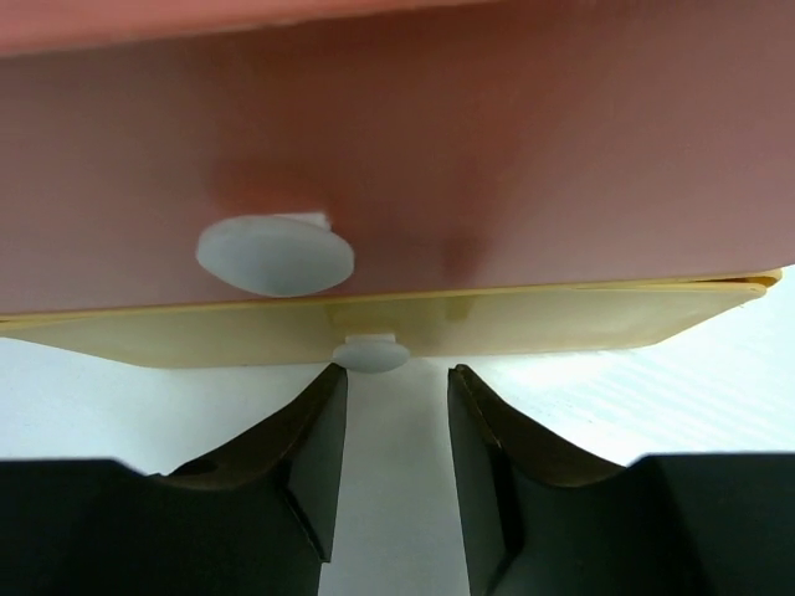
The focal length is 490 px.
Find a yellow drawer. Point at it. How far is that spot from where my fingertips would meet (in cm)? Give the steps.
Where the fingertips would meet: pixel (397, 375), depth ≈ 14.9 cm
Yellow drawer: pixel (522, 316), depth ≈ 12.5 cm
Ahead = object depth - fingertip depth = 12.5 - 14.9 = -2.4 cm
Right of the fingertips ≈ 3.2 cm
Down from the fingertips ≈ -1.9 cm
Distance = √(ahead² + right² + down²) = √((-2.4)² + 3.2² + (-1.9)²) = 4.4 cm
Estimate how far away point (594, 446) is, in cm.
16.2
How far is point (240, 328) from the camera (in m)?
0.127
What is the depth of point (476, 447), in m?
0.096
